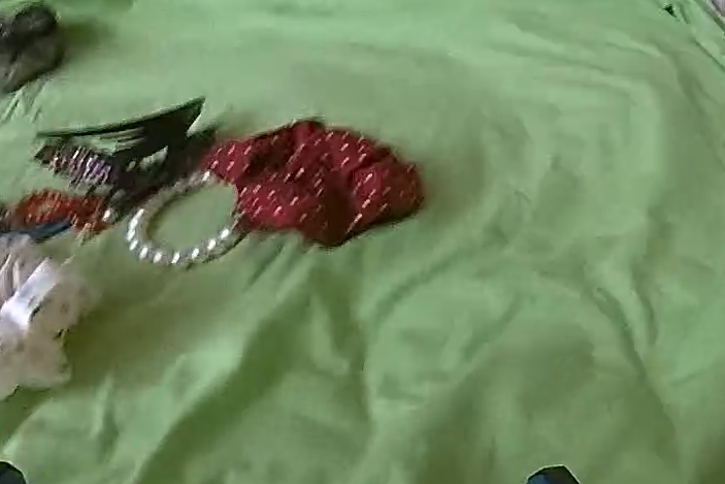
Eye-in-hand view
- Measure the red checked scrunchie at (321,181) for me, longest side. Measure in inches. Format: JSON
- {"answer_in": 4.0}
